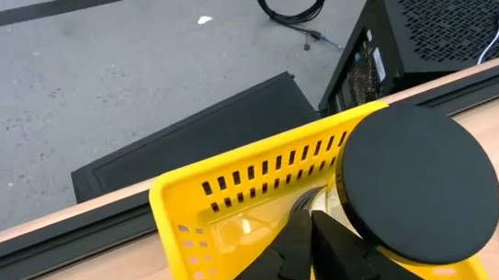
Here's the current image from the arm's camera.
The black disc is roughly 0.045 m across.
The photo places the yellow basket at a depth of 0.143 m.
